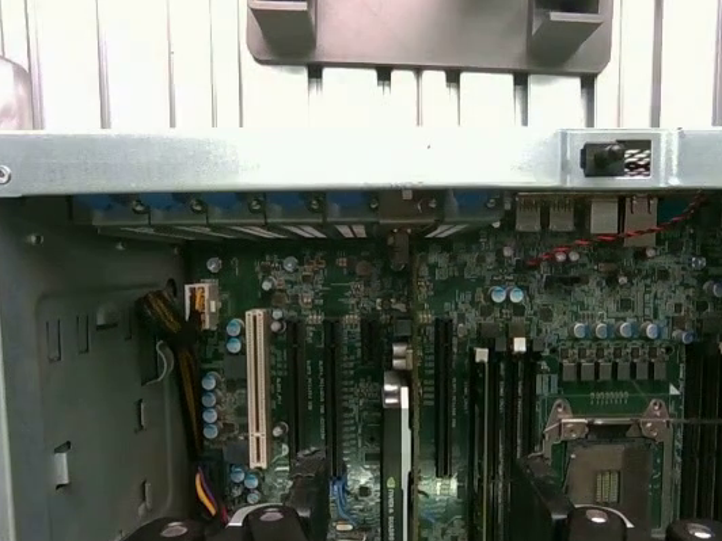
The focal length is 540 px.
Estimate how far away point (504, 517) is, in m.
0.306
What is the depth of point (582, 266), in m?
0.299
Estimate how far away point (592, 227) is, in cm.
27.1
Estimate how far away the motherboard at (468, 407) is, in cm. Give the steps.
True size ~ 27.6 cm
Edge pixels: (204, 436), (688, 383)
Size in the image = sqrt((688 - 204)**2 + (436 - 383)**2) = 487 px
Depth = focal length * true size / size in the image = 540 * 27.6 / 487 = 30.6 cm
